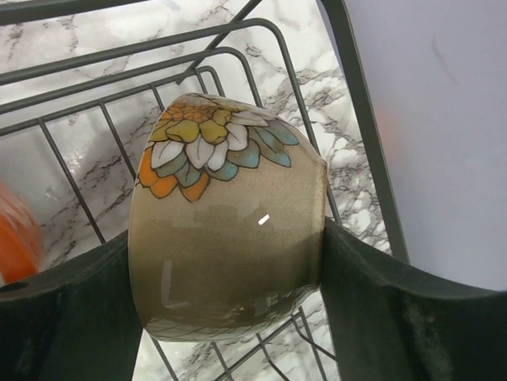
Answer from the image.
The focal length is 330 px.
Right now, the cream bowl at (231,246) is 1.9 in from the gripper tips.
